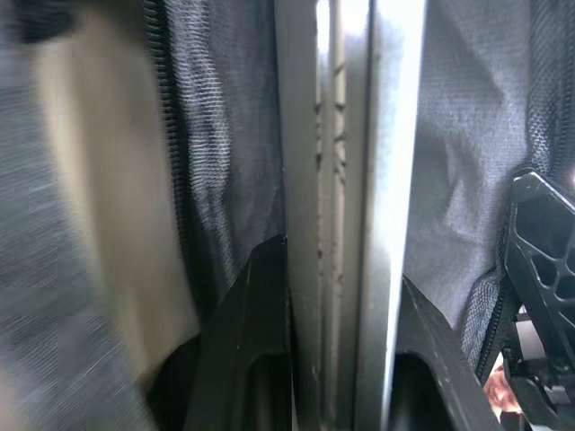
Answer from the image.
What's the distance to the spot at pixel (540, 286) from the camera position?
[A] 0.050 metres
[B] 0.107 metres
B
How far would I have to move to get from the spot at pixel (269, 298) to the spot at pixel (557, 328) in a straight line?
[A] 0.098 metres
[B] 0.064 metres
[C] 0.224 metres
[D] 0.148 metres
A
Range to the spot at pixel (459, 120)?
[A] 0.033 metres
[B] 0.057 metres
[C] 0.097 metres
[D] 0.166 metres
C
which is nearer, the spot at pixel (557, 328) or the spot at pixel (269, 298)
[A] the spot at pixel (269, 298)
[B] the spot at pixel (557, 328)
A
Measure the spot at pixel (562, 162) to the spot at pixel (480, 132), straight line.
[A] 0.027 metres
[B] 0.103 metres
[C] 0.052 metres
A
